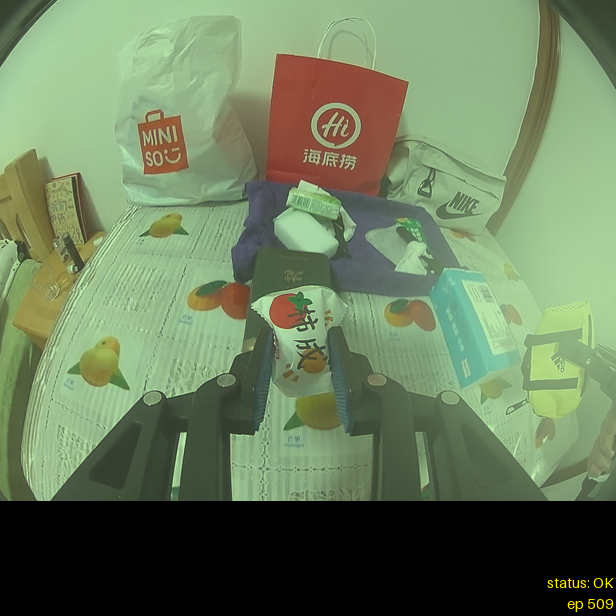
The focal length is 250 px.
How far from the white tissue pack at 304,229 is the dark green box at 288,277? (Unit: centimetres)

10.3

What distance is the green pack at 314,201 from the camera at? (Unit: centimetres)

33.2

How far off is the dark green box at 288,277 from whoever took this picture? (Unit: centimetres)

23.3

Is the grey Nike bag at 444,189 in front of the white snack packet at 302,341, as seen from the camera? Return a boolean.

False

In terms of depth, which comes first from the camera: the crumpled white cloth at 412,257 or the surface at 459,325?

surface at 459,325

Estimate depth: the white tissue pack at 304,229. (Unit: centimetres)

32.0

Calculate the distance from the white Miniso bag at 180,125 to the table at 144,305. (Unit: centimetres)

24.5

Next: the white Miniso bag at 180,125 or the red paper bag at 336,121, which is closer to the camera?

white Miniso bag

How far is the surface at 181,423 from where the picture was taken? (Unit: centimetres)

5.8

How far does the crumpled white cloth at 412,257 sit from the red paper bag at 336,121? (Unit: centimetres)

25.6

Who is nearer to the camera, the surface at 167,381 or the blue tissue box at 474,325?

surface at 167,381

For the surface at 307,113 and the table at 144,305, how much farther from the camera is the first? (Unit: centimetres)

12.7

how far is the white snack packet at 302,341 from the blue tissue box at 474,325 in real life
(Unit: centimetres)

23.5

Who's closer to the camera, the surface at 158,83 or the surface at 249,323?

surface at 249,323

